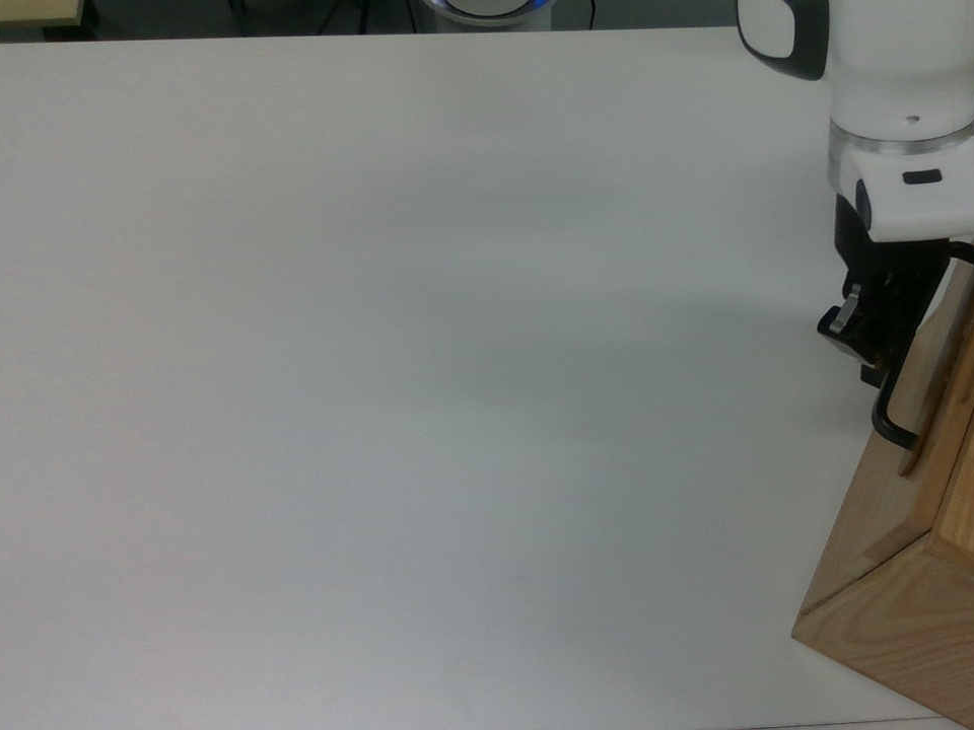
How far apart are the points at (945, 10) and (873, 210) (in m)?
0.11
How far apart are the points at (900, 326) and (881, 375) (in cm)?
5.1
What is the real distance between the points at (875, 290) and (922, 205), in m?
0.11
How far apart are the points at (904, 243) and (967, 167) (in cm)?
7.1
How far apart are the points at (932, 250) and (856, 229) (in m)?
0.05
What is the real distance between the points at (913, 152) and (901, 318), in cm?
14.9
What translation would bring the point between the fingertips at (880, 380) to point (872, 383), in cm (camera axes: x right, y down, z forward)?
-1.0, 0.2, -1.1
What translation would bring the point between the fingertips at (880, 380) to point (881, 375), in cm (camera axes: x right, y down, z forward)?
-0.6, -0.4, -1.9
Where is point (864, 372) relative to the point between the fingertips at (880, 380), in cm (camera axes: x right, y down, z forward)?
-1.6, -0.7, -1.3
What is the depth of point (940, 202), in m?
0.52
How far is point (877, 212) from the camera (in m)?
0.53
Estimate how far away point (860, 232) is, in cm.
59.9
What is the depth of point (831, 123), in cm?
57.7
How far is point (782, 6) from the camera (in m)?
0.55
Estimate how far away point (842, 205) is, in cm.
60.5
